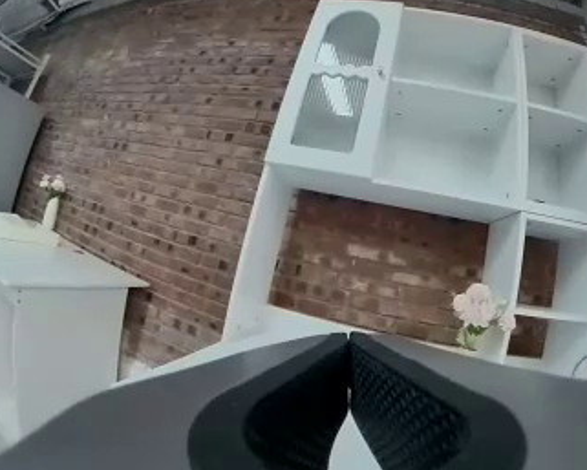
- Compute the depth of the point at (251, 50) in camera coordinates.
[a] 2.11 m [b] 0.71 m [c] 1.22 m
- [c]
- Compute the depth of the point at (386, 147) in camera coordinates.
[a] 0.90 m [b] 1.92 m [c] 0.42 m
- [a]
- Compute the depth of the point at (419, 66) in camera coordinates.
[a] 0.88 m [b] 0.45 m [c] 1.71 m [d] 0.23 m
- [a]
- Compute the depth of the point at (569, 242) in camera coordinates.
[a] 0.39 m [b] 0.62 m
- [b]
- Compute the depth of the point at (205, 216) in camera coordinates.
[a] 2.54 m [b] 1.17 m [c] 5.49 m
- [b]
- Compute the depth of the point at (277, 330) in camera coordinates.
[a] 0.25 m [b] 0.95 m [c] 1.86 m [d] 0.48 m
- [b]
